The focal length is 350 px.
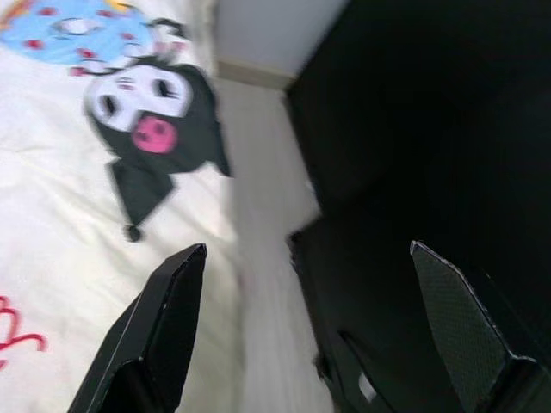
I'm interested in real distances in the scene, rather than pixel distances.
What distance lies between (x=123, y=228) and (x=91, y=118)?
0.107 metres

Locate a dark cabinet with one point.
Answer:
[430,130]

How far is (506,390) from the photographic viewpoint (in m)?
0.068

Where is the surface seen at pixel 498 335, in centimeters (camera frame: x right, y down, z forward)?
(4.4, 2.7, 6.9)

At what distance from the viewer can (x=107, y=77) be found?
31.9cm

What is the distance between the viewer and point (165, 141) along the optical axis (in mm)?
308

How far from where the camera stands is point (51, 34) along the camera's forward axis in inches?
12.92

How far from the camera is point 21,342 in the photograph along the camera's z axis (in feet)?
0.677

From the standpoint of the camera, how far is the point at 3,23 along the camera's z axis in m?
0.320

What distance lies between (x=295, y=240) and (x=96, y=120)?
0.663 m

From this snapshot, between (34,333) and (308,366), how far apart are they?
711mm

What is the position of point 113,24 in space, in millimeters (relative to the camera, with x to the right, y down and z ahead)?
(-165, -176, 349)

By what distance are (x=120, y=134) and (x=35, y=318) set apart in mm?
155

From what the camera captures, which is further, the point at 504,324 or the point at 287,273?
the point at 287,273

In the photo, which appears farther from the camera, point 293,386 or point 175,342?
point 293,386

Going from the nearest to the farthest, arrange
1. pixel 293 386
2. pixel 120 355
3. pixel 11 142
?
pixel 120 355 < pixel 11 142 < pixel 293 386

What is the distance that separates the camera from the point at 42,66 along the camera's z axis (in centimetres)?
31.0

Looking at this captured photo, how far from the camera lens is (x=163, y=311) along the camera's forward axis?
0.076 m
